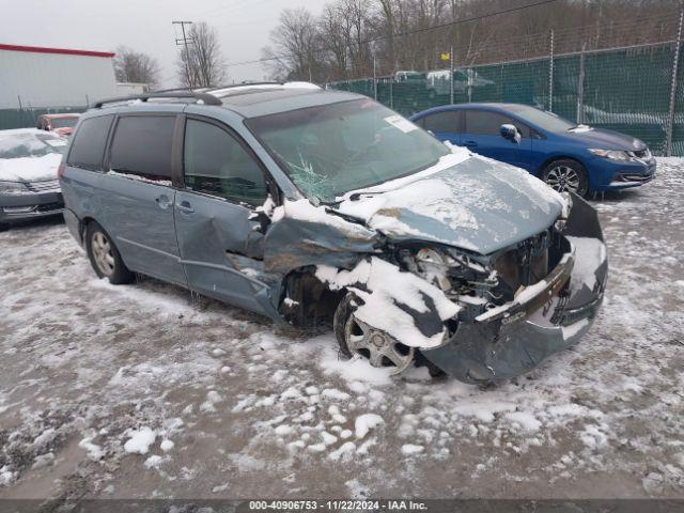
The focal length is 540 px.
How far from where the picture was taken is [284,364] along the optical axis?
3789 mm

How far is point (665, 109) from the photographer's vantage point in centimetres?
1100

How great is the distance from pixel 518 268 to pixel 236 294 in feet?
6.87

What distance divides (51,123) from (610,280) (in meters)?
20.1

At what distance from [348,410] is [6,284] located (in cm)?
483

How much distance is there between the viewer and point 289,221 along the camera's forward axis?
11.6 ft

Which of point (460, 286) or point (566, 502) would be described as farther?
point (460, 286)

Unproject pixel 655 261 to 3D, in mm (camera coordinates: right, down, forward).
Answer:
(3070, 47, 5254)

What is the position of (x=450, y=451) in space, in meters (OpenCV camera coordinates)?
(0.57, 1.03, 2.83)

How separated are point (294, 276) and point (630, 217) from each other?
516 centimetres

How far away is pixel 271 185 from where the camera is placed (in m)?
3.71

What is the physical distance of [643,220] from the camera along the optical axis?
21.9 ft

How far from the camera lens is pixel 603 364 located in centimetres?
348

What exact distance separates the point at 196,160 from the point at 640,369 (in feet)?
11.5

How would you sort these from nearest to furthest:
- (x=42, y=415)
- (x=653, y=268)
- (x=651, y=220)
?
(x=42, y=415)
(x=653, y=268)
(x=651, y=220)

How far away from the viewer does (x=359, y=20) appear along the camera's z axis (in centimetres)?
4400

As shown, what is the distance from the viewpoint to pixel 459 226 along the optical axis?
10.2 ft

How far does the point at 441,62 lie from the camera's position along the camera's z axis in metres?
30.2

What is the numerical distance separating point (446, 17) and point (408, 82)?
2112cm

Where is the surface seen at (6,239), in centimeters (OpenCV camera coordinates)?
(-509, -25, 816)

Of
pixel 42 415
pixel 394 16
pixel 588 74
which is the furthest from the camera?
pixel 394 16

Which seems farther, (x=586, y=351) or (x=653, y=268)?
(x=653, y=268)

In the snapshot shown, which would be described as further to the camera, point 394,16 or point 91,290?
point 394,16
